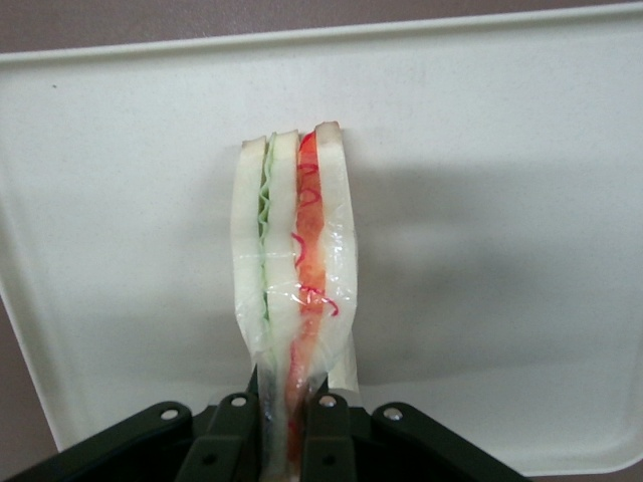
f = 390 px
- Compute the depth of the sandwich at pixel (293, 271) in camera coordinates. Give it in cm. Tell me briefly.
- The sandwich at pixel (293, 271) is at a depth of 15.4 cm.
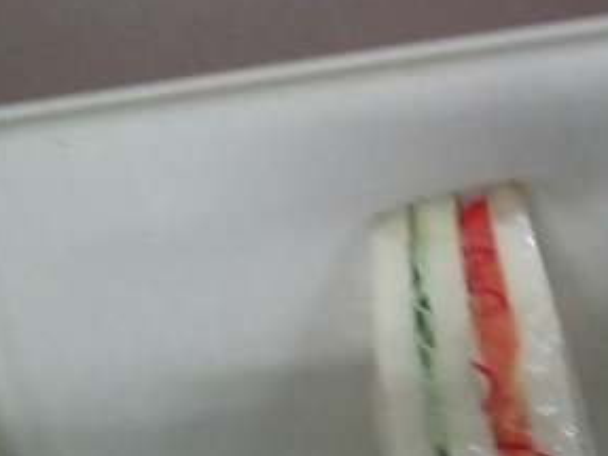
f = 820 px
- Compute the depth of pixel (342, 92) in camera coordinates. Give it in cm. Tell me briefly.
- Pixel (342, 92) is at a depth of 24.8 cm.
